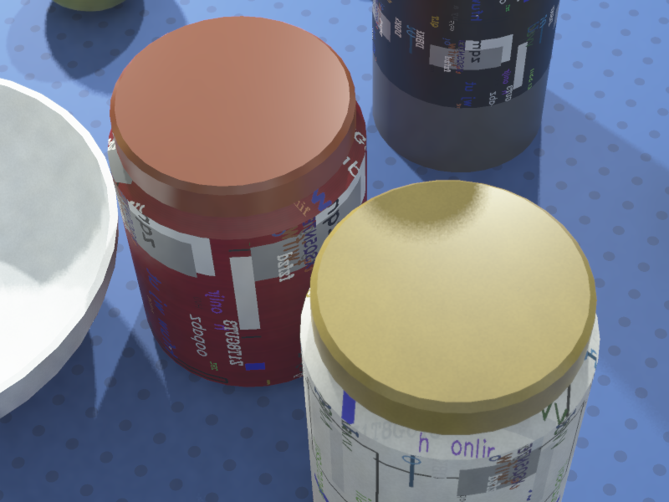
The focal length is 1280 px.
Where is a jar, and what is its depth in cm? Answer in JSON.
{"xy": [233, 187], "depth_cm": 39.9}
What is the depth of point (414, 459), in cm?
33.2
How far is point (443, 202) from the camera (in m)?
0.355
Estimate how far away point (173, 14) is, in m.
0.618
